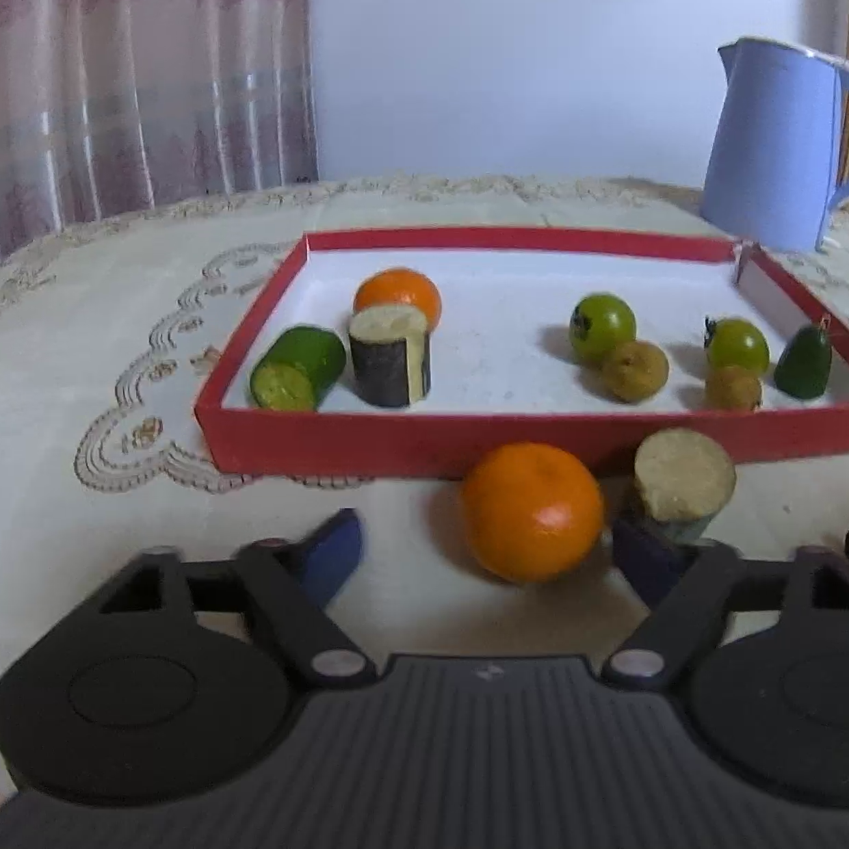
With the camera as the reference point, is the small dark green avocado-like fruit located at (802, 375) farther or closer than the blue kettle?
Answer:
Closer
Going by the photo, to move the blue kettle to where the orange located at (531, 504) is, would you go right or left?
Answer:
Left
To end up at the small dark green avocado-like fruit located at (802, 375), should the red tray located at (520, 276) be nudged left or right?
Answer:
Right
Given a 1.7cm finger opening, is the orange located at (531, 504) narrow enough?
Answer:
Nope
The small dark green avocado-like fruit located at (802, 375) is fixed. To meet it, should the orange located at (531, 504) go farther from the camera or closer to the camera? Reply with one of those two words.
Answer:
Farther
